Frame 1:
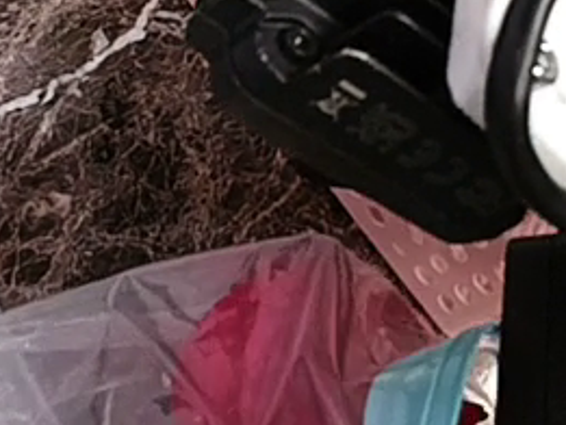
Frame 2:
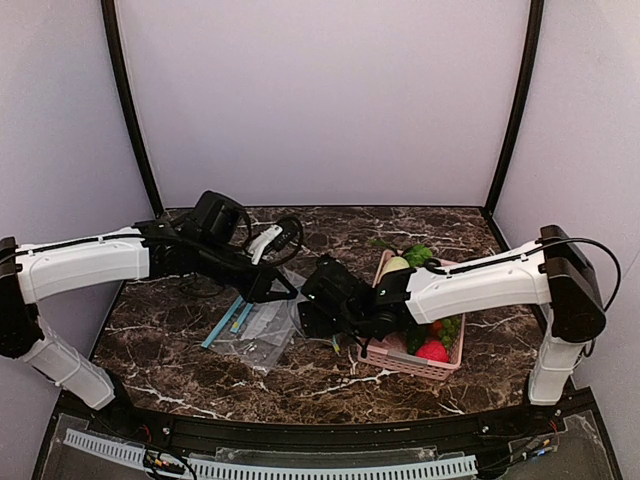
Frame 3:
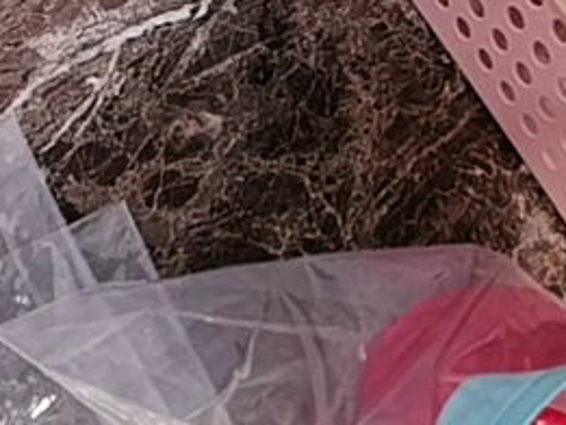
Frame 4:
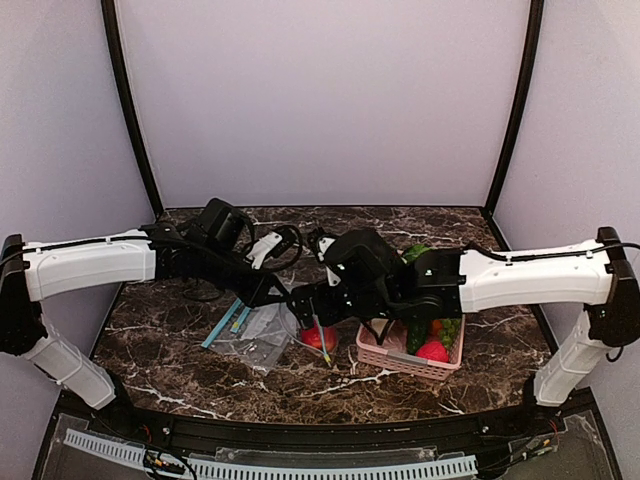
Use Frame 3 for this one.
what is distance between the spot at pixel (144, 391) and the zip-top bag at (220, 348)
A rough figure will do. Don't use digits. Twenty-nine millimetres
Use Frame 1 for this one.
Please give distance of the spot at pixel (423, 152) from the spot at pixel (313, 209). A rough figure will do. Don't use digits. Two hundred twenty-two millimetres
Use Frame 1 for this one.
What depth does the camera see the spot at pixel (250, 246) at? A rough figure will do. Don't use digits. Two hundred ninety-three millimetres
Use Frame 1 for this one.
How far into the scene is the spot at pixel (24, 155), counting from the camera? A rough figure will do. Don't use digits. Two hundred eighty-seven millimetres
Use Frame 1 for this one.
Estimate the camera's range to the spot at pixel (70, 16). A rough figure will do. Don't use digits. Three hundred fifteen millimetres
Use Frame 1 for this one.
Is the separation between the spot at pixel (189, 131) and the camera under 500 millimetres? Yes
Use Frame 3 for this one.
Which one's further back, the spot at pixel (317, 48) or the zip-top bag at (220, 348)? The spot at pixel (317, 48)
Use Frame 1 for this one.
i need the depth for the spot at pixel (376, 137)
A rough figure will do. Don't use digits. Eighty-eight millimetres
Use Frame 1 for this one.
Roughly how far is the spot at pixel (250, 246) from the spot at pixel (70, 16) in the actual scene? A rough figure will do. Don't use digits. One hundred thirty-one millimetres
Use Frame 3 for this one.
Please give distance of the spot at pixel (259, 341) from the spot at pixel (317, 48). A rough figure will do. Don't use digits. One hundred fourteen millimetres
